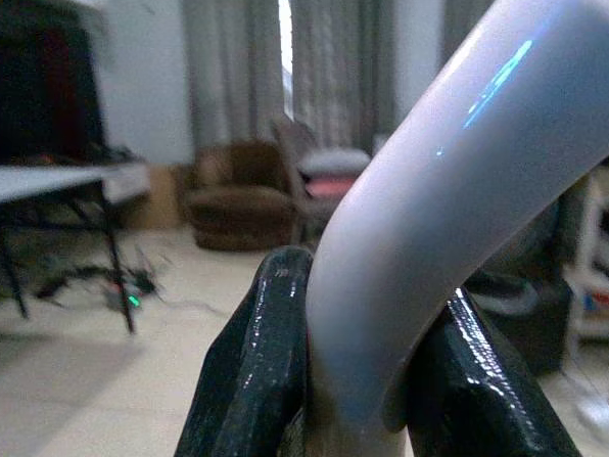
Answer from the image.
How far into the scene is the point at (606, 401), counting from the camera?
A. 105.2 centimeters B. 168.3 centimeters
A.
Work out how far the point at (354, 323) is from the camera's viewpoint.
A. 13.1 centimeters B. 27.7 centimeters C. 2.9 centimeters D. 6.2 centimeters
D.
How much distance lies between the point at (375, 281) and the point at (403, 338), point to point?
1.0 centimeters
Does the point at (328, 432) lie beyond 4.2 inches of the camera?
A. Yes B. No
B.
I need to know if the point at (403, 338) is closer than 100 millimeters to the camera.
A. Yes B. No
A.
